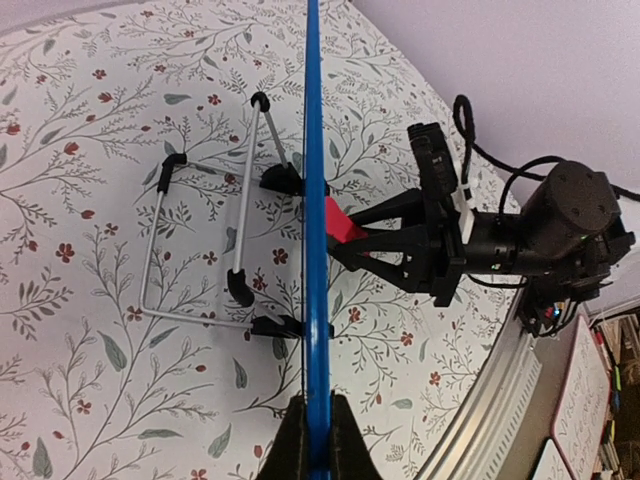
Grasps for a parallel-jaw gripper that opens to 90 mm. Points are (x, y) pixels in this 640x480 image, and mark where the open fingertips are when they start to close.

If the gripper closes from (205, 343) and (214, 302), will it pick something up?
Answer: Yes

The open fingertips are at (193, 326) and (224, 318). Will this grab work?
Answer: No

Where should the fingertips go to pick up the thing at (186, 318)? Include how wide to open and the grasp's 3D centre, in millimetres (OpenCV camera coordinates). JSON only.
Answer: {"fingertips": [[207, 339], [210, 306]], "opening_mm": 28, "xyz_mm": [-89, 72, 265]}

